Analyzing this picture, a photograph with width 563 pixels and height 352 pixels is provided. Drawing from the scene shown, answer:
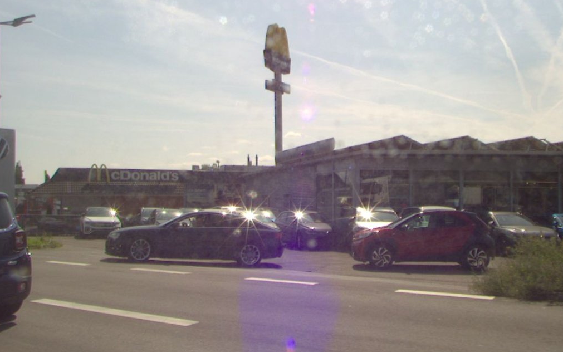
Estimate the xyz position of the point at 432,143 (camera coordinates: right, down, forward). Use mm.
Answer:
(7015, -1447, 25257)

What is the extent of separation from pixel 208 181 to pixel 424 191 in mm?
21888

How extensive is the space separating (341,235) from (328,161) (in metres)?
4.68

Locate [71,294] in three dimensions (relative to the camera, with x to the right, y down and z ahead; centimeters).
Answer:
(-327, 178, 856)

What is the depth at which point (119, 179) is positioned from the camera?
39032mm

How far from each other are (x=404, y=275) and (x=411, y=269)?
137 centimetres

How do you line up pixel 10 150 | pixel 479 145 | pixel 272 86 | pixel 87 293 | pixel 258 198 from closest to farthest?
1. pixel 87 293
2. pixel 10 150
3. pixel 479 145
4. pixel 258 198
5. pixel 272 86

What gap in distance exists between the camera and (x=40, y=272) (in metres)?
6.59

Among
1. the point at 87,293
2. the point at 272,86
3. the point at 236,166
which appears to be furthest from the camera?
the point at 236,166

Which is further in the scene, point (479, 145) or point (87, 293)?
point (479, 145)

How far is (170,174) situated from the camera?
40052 millimetres

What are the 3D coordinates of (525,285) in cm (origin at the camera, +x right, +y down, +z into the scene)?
(345, 148, 761)

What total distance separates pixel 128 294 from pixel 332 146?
17.5 m

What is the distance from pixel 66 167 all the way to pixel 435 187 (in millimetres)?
26256

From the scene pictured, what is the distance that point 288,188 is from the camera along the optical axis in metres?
28.5

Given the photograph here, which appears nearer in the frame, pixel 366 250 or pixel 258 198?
pixel 366 250

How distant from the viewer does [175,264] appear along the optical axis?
1385cm

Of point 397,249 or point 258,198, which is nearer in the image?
point 397,249

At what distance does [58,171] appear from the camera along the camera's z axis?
3791 cm

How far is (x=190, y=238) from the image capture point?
13879 mm

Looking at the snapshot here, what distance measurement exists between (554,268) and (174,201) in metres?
35.7

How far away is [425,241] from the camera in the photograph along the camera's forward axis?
1390 cm

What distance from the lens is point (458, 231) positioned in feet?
45.5
